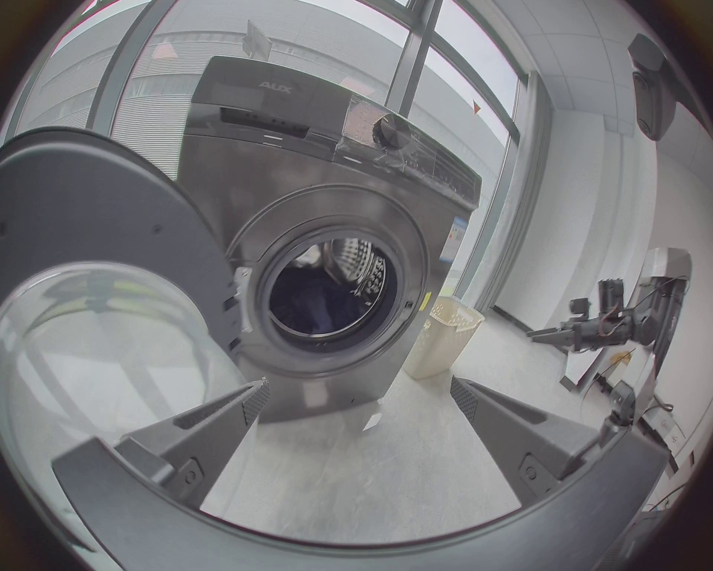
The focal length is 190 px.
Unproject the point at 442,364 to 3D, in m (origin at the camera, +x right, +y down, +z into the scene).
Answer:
(0.439, 0.403, 0.879)

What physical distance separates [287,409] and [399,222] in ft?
1.919

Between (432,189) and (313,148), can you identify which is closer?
(313,148)

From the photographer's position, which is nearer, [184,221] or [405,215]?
[184,221]

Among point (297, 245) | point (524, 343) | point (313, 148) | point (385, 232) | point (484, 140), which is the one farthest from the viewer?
point (524, 343)

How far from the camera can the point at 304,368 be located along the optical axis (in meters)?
0.438

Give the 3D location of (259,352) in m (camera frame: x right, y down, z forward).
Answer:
(-0.199, 0.141, 0.364)

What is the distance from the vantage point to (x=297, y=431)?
1.669 ft

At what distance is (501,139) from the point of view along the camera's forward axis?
52.32 inches

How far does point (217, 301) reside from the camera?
0.205 meters

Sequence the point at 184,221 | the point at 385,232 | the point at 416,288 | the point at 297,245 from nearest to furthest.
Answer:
the point at 184,221 → the point at 297,245 → the point at 385,232 → the point at 416,288

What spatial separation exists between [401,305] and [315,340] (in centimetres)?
23.6

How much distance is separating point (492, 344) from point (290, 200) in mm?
1760

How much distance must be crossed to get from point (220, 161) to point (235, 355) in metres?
0.286

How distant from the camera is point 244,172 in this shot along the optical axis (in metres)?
0.212

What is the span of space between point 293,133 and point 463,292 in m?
2.195

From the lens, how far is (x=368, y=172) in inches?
10.95

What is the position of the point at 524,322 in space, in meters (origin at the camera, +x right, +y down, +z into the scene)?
(2.046, 0.460, 1.845)

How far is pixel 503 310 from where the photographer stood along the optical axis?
2.079 meters

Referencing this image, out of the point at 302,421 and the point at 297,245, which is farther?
the point at 302,421

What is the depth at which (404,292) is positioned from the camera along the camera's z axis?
46.1cm

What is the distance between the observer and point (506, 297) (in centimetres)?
203.4

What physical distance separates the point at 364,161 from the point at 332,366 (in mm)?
457
